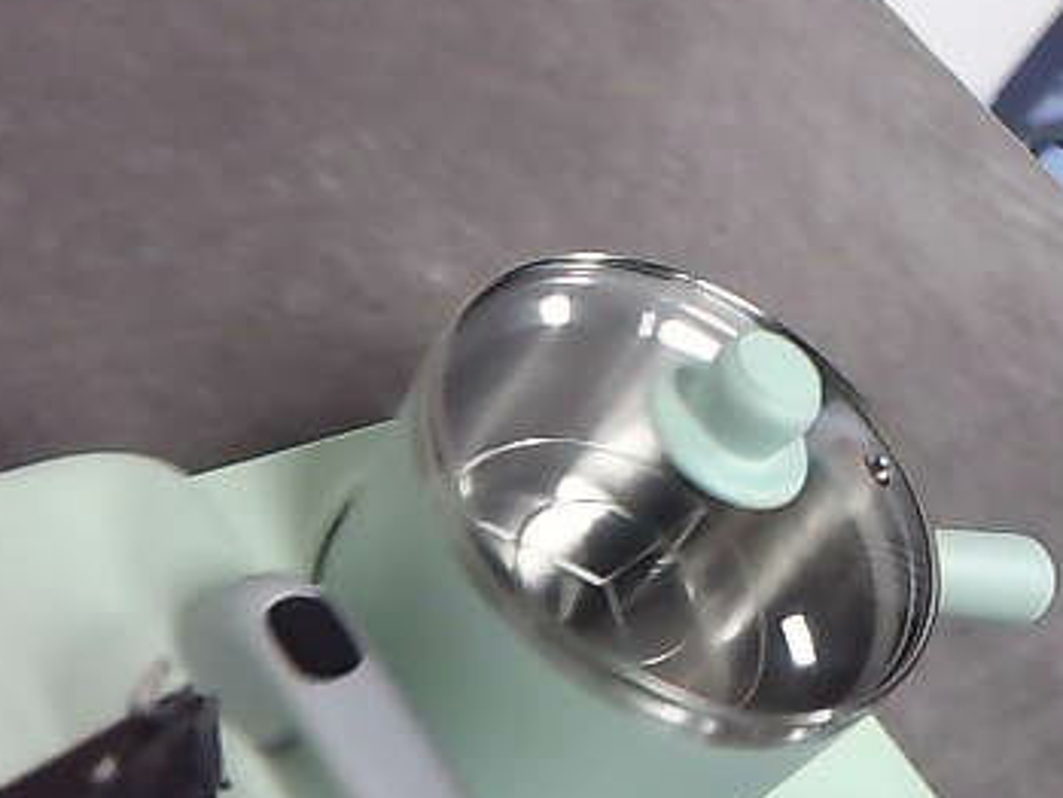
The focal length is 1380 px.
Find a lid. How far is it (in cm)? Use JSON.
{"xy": [705, 574], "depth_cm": 39.8}
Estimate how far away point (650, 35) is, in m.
0.843
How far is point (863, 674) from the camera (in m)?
0.367
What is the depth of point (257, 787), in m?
0.321
